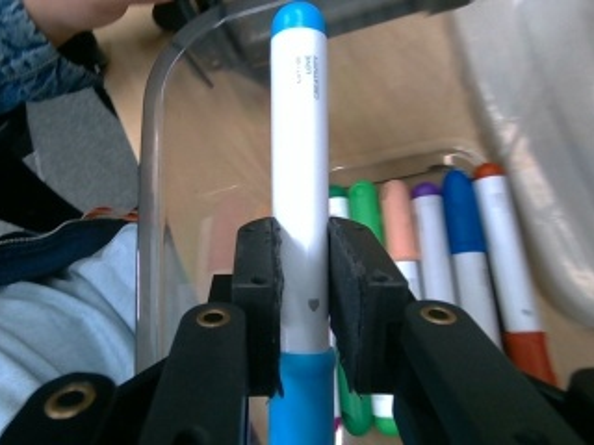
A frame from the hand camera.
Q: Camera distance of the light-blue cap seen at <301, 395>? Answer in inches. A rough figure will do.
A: Estimated at 4 in.
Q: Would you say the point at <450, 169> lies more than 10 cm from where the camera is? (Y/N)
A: Y.
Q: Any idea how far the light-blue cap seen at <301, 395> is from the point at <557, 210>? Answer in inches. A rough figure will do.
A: Best guess: 7 in.
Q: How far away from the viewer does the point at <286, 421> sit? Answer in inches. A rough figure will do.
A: 4 in, roughly.
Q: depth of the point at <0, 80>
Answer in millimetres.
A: About 285 mm from the camera.
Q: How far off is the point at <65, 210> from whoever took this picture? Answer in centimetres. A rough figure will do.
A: Somewhere near 48 cm.
